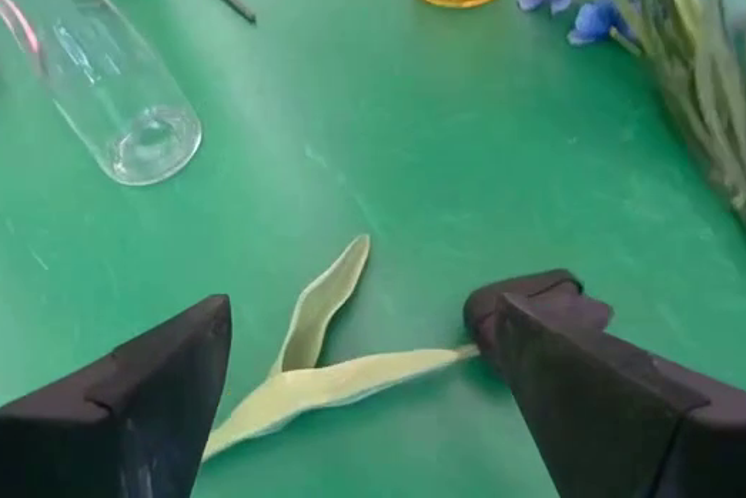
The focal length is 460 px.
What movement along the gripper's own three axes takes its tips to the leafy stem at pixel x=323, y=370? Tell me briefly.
1.0 cm left, 4.7 cm down and 4.1 cm forward in the hand's frame.
